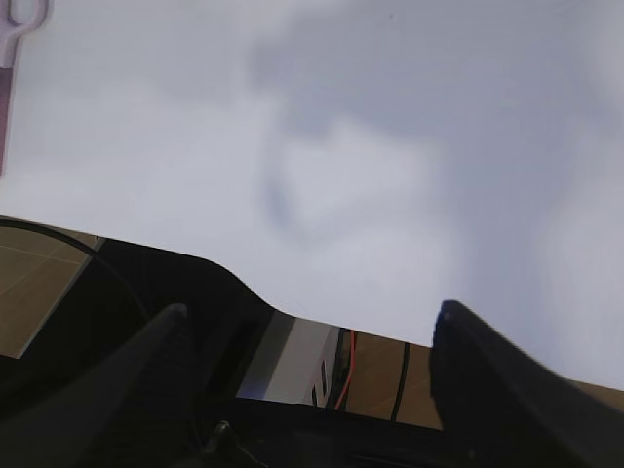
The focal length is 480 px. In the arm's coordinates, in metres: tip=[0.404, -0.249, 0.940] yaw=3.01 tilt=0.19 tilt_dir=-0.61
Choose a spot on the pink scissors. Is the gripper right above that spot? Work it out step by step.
Pink scissors: pixel (15, 40)
Going straight down, the gripper lands at: (350, 173)
Gap right in the image: about -0.185 m
Gap up in the image: about 0.066 m
Image right, in the arm's axes = (cos(yaw), sin(yaw)) = (cos(3.01), sin(3.01)) = (-0.991, 0.131)
Image up, in the arm's axes = (-sin(yaw), cos(yaw)) = (-0.131, -0.991)
Move = gap right * image right + gap up * image up = -0.185 * (-0.991, 0.131) + 0.066 * (-0.131, -0.991) = (0.175, -0.090) m
Target = tip + move = (0.404, -0.249) + (0.175, -0.090) = (0.579, -0.339) m
Length of the move = sqrt(0.175^2 + (-0.090)^2) = 0.197 m
Lined up (within 0.02 m)? 0.197 >= 0.02, so no
